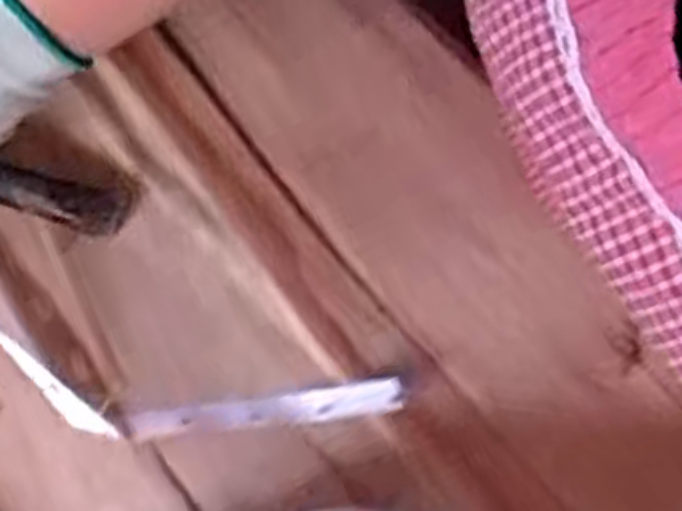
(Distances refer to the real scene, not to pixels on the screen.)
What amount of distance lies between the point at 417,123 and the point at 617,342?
15.2 centimetres

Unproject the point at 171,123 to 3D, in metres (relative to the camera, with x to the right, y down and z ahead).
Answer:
(-0.085, -0.066, 0.551)

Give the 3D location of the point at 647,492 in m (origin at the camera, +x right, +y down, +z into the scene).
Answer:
(0.145, 0.112, 0.540)

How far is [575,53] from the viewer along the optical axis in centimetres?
32.0

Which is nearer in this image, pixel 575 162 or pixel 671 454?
pixel 575 162

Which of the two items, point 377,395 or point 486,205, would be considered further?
point 486,205

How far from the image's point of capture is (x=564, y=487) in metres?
0.54

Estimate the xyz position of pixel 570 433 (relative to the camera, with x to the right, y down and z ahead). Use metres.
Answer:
(0.112, 0.087, 0.552)

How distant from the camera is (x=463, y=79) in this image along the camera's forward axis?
599 millimetres

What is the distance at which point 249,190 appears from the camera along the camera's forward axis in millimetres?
555

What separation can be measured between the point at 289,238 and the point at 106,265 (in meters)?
0.09

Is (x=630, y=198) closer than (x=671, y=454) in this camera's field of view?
Yes

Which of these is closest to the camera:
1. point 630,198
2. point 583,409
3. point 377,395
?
point 630,198

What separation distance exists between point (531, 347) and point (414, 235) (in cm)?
8.1

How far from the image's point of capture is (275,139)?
0.57 meters

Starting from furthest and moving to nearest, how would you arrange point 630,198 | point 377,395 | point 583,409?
point 583,409
point 377,395
point 630,198

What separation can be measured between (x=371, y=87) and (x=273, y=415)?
0.19 m

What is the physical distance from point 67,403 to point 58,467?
2.7cm

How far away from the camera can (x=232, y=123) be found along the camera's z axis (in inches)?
22.16

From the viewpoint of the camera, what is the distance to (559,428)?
553mm

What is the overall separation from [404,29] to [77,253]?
21.2cm

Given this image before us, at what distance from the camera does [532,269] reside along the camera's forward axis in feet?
1.92

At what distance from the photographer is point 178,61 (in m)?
0.56
